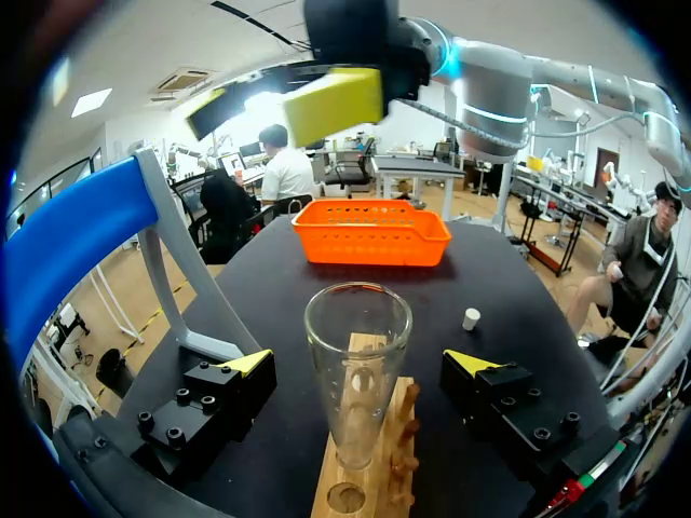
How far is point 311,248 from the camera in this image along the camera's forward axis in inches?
16.86

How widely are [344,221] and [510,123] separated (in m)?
0.406

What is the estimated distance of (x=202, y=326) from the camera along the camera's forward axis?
1.026ft

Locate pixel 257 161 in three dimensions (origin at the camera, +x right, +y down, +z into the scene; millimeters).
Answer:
(-2207, -2430, 4379)

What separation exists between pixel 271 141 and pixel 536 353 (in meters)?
1.825

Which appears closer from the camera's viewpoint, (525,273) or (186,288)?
(525,273)

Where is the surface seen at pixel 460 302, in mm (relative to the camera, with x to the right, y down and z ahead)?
(169, 53, 343)

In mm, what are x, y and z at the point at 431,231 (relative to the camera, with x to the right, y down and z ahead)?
(171, -88, 501)

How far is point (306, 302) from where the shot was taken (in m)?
0.360

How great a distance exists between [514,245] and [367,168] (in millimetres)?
1811

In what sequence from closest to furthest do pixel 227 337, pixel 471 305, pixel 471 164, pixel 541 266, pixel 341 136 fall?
1. pixel 227 337
2. pixel 471 305
3. pixel 541 266
4. pixel 471 164
5. pixel 341 136

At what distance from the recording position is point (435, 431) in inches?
7.27

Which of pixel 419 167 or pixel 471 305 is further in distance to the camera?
pixel 419 167

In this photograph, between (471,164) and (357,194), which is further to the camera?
(471,164)

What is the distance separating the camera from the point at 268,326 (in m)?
0.318

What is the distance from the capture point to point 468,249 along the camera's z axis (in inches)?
19.06

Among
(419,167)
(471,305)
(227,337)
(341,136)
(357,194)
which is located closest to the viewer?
(227,337)

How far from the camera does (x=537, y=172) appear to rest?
120.11 inches

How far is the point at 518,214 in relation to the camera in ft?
9.986

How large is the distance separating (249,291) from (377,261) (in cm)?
24.4

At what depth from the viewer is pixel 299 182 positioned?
63.13 inches

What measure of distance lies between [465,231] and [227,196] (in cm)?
103.8

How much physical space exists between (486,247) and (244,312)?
535 mm
